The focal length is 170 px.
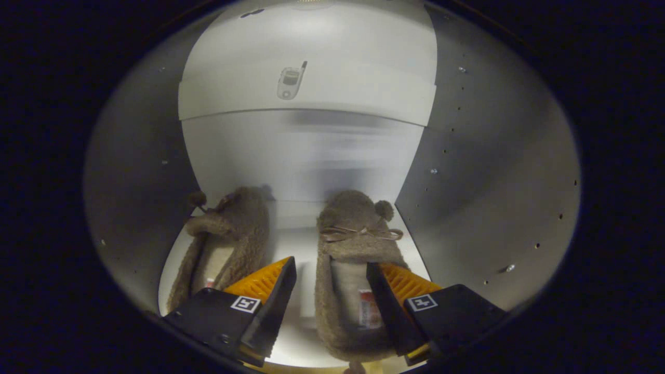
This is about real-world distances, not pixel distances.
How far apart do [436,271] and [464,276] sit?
0.047 metres

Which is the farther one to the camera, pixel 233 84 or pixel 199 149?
pixel 199 149

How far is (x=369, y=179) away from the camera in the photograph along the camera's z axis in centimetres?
24.5

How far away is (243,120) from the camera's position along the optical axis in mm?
168

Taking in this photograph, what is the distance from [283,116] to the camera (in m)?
0.173

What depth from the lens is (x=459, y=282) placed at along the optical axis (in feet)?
0.369

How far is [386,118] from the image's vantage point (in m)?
0.185

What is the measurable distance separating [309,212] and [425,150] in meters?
0.192

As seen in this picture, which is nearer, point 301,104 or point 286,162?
point 301,104

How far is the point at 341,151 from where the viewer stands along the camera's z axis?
21.2 cm

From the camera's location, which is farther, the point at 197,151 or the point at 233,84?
the point at 197,151

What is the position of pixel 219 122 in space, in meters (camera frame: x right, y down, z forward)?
(-0.152, -0.106, 0.162)

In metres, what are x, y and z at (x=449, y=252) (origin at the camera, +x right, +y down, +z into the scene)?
(0.118, 0.071, 0.141)

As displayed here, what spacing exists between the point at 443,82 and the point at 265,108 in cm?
22.2

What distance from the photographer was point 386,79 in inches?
5.88

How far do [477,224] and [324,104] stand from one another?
21.1 centimetres

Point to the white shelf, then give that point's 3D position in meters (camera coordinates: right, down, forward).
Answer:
(296, 244), at (-0.050, 0.072, 0.198)

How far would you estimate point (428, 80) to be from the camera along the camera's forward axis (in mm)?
145
